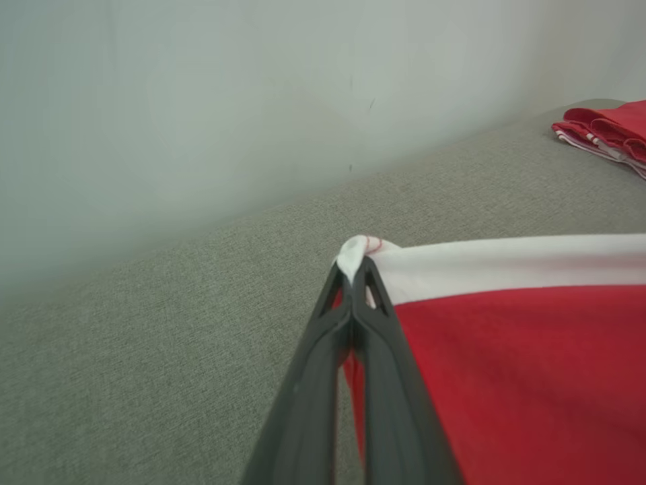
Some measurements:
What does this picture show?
A dark gripper pinches the edge of a red cloth with a white band over a grey surface, with another red cloth at the upper right and a pale wall behind.
Where along the depth axis is the pale wall located at (120, 102), counting from the camera in centimetres? Answer in JSON.
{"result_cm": 27.0}
If you measured straight from the point at (29, 422) to the pale wall located at (120, 102) with a ruler, what would you get in centimetres? Answer in JSON.
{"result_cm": 22.9}
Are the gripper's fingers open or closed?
Closed, with fabric pinched between them
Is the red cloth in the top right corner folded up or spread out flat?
It is folded up.
